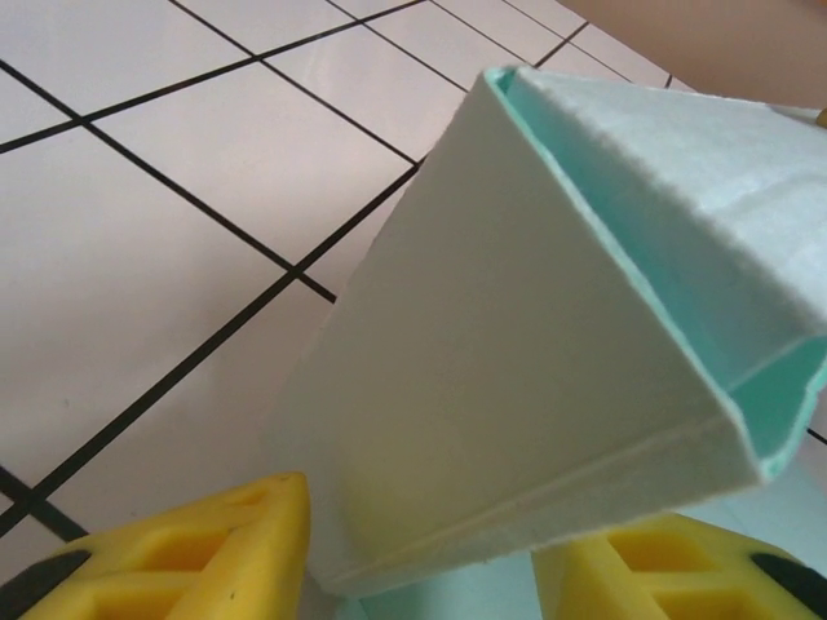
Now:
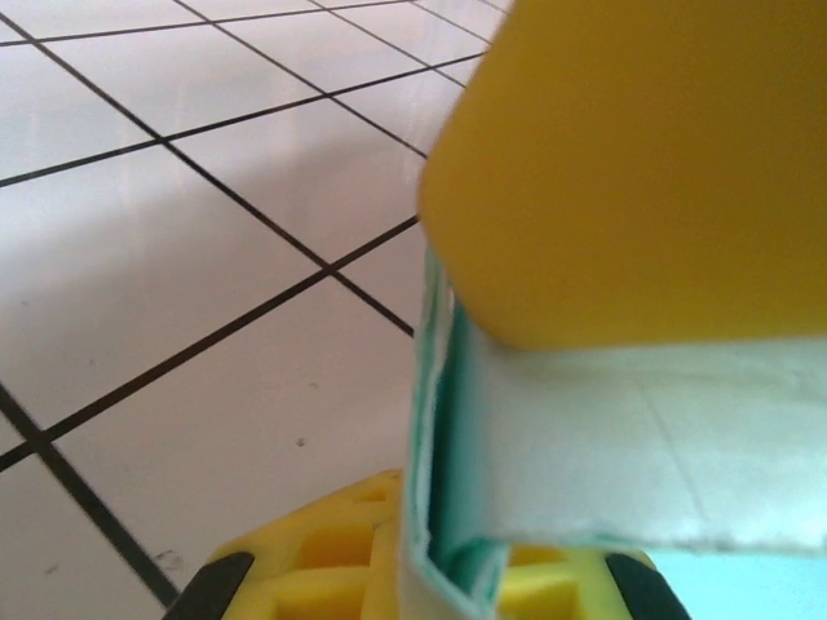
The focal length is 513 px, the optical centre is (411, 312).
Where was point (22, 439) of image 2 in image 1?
[10, 501]
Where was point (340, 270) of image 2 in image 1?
[305, 271]
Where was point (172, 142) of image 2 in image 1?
[94, 123]
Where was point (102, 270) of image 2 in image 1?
[51, 292]
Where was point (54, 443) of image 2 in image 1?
[48, 500]
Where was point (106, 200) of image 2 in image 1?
[33, 203]
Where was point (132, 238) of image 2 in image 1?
[76, 249]
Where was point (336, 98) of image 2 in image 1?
[267, 62]
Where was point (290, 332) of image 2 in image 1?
[268, 346]
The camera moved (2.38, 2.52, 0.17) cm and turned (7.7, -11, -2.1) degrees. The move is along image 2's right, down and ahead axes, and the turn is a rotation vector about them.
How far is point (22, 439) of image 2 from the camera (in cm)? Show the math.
Same point in image 1: (10, 501)
Lens distortion: small
Corrected for the turn = (10, 501) rotated by (-7.7, 11, 2.1) degrees = (126, 542)
Parallax in x = 126 − 22 = 104 px
Pixels from centre = 126 − 411 = -285 px
Depth = (focal length × move right − pixels from centre × move ahead) ÷ parallax = (513 × 2.38 − (-285) × 0.17) ÷ 104 = (1220.94 − (-48.45)) ÷ 104 = 1269.39 ÷ 104 = 12.2 cm
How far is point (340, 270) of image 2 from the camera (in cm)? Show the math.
Same point in image 1: (305, 271)
Lens distortion: small
Corrected for the turn = (305, 271) rotated by (-7.7, 11, 2.1) degrees = (405, 338)
Parallax in y = 338 − 270 = 68 px
Pixels from centre = 338 − 312 = 26 px
Depth = (focal length × move down − pixels from centre × move ahead) ÷ parallax = (513 × 2.52 − 26 × 0.17) ÷ 68 = (1292.76 − 4.42) ÷ 68 = 1288.34 ÷ 68 = 18.9 cm
